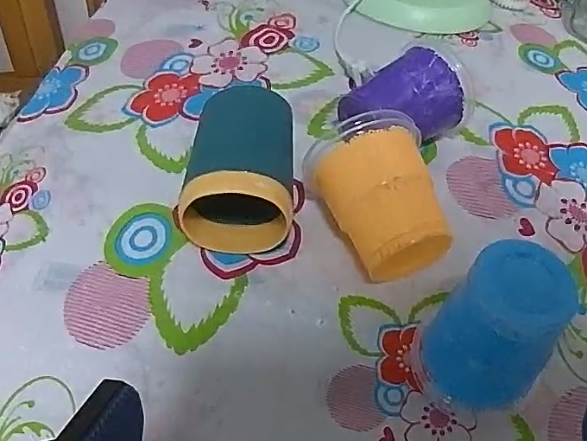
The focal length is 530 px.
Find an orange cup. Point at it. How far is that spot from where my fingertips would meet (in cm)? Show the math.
Where the fingertips would meet: pixel (357, 369), depth ≈ 13.1 cm
Orange cup: pixel (370, 177), depth ≈ 29.5 cm
Ahead = object depth - fingertip depth = 29.5 - 13.1 = 16.4 cm
Right of the fingertips ≈ 0.7 cm
Down from the fingertips ≈ -6.4 cm
Straight-line distance = √(ahead² + right² + down²) = √(16.4² + 0.7² + (-6.4)²) = 17.6 cm
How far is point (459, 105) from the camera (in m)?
0.37
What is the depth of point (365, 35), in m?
0.51
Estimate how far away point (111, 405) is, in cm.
9.6
